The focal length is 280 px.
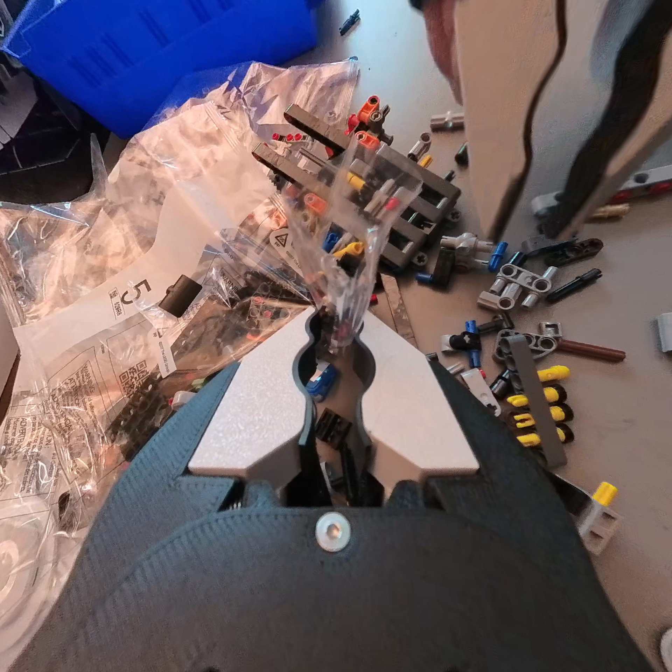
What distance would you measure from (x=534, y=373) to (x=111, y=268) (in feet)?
0.845

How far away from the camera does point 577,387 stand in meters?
0.124

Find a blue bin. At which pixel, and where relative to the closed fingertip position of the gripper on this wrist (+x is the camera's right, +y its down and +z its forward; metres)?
[145, 47], offset (-0.177, -0.254, 0.111)

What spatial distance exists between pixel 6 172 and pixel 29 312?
0.212 metres

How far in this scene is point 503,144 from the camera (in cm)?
8.3

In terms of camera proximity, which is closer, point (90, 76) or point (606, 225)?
point (606, 225)

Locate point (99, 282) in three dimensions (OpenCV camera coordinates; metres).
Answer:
(-0.160, -0.036, 0.191)

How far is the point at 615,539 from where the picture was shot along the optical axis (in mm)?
106

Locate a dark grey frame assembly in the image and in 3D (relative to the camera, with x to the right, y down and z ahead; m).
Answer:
(425, 214), at (0.050, -0.067, 0.156)

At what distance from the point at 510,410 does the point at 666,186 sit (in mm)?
129

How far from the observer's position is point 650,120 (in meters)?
0.072

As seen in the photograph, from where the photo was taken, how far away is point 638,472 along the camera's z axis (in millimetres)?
109

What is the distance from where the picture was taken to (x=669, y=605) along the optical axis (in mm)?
97

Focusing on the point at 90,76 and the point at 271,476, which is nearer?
the point at 271,476

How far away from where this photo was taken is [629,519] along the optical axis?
10.6cm

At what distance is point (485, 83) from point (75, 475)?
0.805ft

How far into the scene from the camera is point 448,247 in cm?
14.9

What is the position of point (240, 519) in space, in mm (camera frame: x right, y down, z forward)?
(-17, 33, 51)

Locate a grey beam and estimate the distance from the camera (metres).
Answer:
(538, 407), 0.117 metres

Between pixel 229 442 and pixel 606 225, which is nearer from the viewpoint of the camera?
pixel 229 442
